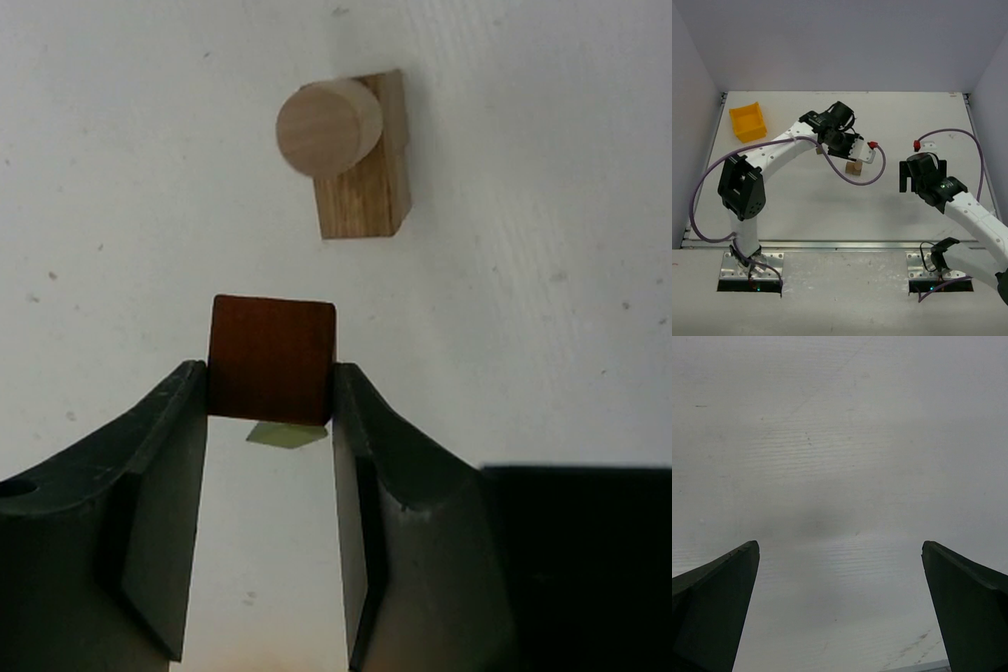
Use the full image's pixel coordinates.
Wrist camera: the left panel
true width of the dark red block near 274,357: 1.1 inches
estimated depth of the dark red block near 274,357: 5.4 inches
